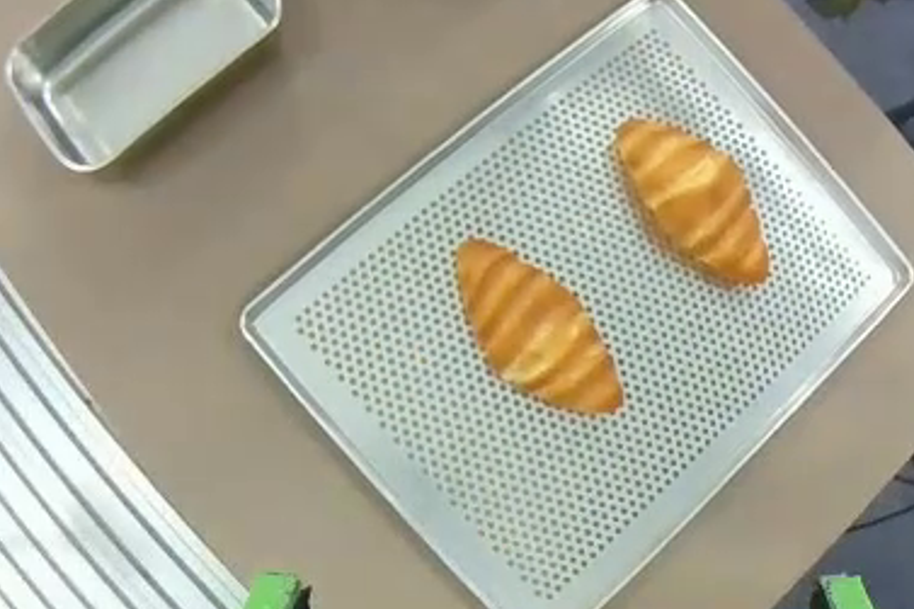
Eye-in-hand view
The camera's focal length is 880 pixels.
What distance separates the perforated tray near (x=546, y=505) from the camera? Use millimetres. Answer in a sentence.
The perforated tray near (x=546, y=505) sits 589 mm from the camera.
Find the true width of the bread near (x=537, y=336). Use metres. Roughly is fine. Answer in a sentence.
The span of the bread near (x=537, y=336) from edge to edge is 0.07 m.
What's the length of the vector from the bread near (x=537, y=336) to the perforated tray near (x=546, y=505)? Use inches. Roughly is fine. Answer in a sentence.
Measured in 3D, the distance from the bread near (x=537, y=336) to the perforated tray near (x=546, y=505) is 5 in.
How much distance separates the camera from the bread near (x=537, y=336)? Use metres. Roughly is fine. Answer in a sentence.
In camera coordinates, the bread near (x=537, y=336) has a depth of 0.56 m.
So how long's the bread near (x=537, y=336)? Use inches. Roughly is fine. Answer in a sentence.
At its longest, the bread near (x=537, y=336) measures roughly 5 in.
